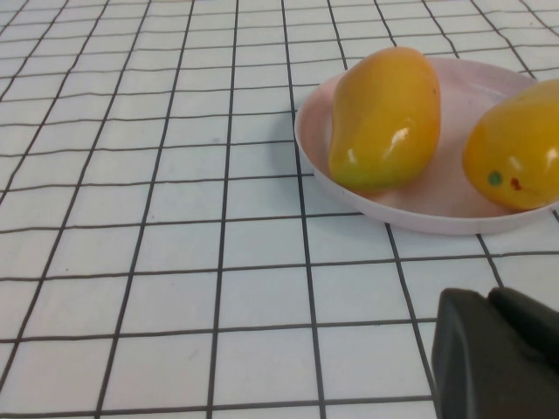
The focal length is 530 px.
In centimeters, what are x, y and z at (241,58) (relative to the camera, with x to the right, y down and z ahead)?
(-3.1, -14.6, 47.6)

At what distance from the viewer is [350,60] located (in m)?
0.465

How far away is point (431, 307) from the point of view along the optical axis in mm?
266

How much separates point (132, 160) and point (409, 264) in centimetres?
20.1

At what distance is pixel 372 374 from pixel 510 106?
0.163 meters

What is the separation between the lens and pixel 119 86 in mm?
446

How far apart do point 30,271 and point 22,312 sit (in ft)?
0.092

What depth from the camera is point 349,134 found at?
311mm

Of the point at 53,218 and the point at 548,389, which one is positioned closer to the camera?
the point at 548,389

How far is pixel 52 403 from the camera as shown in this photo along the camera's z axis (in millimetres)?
235

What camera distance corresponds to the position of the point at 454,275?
281mm

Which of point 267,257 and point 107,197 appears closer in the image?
point 267,257

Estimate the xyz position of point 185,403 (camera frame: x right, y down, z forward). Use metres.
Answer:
(-0.040, 0.080, 0.233)

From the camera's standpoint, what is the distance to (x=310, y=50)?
1.588 feet

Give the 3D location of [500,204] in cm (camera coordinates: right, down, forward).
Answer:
(12.6, -0.9, 30.1)

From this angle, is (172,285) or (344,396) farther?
(172,285)

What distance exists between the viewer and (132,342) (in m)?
0.257

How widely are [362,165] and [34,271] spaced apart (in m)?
0.192

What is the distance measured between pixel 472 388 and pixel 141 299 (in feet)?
0.738

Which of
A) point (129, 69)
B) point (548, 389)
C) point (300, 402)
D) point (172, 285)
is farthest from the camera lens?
point (129, 69)

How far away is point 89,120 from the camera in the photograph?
16.10 inches

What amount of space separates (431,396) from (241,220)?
0.146 metres

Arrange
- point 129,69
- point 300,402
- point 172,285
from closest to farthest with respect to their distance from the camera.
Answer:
1. point 300,402
2. point 172,285
3. point 129,69
